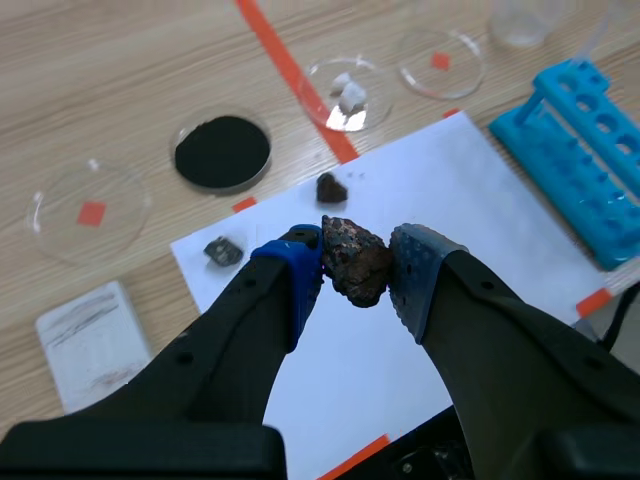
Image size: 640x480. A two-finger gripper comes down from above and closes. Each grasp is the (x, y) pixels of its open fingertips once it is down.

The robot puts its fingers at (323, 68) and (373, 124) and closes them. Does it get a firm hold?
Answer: Yes

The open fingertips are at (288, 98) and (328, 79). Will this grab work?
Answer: No

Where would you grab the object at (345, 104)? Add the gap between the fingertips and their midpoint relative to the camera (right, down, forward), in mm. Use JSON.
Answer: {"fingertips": [[328, 107], [364, 85]], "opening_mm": 45, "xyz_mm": [22, -145, 375]}

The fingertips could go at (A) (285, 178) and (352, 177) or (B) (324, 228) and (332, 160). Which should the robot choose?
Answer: B

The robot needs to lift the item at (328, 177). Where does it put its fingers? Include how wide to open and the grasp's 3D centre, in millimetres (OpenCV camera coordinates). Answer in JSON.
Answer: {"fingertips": [[303, 189], [359, 196]], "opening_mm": 48, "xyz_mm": [7, -46, 333]}

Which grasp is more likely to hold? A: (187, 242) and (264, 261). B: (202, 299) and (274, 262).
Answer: A

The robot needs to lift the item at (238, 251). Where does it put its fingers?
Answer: [[197, 269], [251, 242]]

